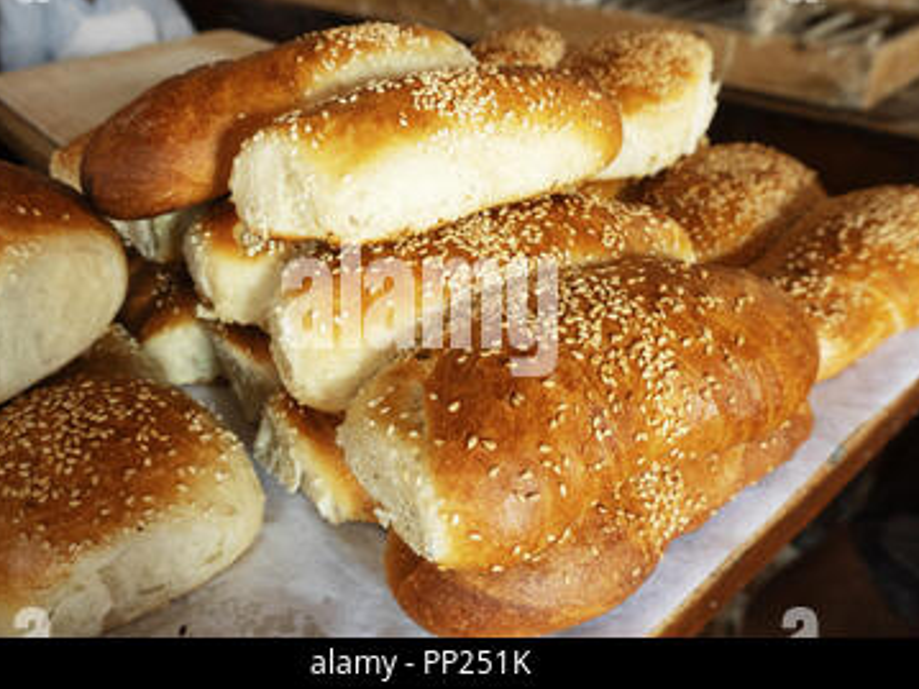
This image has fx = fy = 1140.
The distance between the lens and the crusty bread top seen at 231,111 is 43.8cm.
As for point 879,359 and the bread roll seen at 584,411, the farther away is point 879,359.
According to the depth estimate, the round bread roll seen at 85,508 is 37.9cm from the camera.
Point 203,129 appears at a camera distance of 43.5cm.
